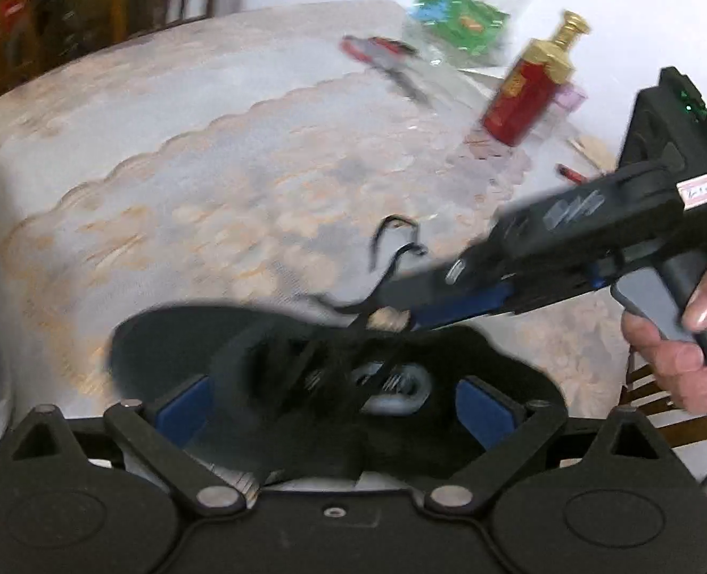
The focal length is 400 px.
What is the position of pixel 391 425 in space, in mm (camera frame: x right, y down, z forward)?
(19, 69, 188)

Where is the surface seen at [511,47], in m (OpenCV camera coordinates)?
(0.376, -0.560, 0.753)

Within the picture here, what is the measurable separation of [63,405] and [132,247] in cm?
13.5

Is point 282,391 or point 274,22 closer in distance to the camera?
point 282,391

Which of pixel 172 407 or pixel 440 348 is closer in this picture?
pixel 172 407

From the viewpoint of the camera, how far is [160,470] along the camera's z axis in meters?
0.062

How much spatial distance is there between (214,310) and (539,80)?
0.527 meters

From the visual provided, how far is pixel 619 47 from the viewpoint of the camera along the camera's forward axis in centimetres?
61.8

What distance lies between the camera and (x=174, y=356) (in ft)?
0.637

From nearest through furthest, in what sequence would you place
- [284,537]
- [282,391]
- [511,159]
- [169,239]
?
[284,537]
[282,391]
[169,239]
[511,159]

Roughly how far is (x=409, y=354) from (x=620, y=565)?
0.162 m

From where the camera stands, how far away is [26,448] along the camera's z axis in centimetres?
5.9

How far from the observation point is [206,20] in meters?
0.505

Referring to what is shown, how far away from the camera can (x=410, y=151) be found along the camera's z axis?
1.526ft

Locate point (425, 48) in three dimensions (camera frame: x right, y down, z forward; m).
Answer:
(0.150, -0.481, 0.687)

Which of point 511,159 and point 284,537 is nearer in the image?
point 284,537

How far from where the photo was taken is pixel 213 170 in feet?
1.132

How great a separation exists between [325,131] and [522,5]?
65.6 centimetres

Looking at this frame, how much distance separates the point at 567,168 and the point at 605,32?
0.411m

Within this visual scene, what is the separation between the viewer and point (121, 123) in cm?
33.8

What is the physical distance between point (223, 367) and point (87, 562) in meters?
0.161

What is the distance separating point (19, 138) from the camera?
284 mm

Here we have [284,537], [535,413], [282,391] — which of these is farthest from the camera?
[282,391]
